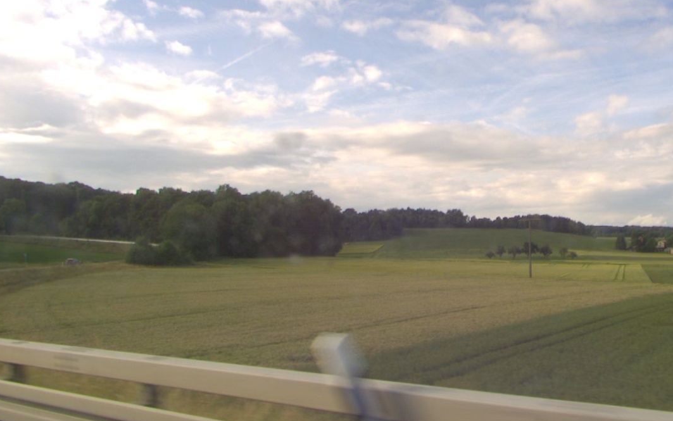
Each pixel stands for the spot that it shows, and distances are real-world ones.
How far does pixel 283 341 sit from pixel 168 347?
8135 mm

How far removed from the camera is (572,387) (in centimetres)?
2877

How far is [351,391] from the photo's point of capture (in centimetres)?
3005

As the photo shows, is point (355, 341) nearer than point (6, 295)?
Yes

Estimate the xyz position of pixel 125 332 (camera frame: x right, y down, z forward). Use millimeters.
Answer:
(-17068, 9720, 54170)

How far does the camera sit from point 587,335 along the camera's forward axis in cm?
4364

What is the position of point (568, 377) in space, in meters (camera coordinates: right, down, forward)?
(12.17, 8.43, 30.83)

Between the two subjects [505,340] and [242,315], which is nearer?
[505,340]

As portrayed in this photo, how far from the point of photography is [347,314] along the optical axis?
62391mm

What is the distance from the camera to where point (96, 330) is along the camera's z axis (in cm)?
5404

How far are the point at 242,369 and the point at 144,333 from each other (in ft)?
64.9

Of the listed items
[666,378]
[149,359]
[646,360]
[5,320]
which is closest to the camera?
[666,378]

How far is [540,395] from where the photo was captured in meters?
26.9

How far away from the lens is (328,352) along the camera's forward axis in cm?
4182

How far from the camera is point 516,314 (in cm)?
5916

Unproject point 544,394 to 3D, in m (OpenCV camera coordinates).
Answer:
(9.69, 8.23, 27.43)

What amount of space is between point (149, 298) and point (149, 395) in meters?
79.0

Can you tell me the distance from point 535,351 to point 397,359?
993 centimetres

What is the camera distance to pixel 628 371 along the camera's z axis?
32.1m

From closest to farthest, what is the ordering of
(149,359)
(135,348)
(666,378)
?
1. (666,378)
2. (149,359)
3. (135,348)

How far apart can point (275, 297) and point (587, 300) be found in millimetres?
39429

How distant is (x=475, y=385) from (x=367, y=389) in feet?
17.8

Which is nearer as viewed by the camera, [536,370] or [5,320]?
[536,370]
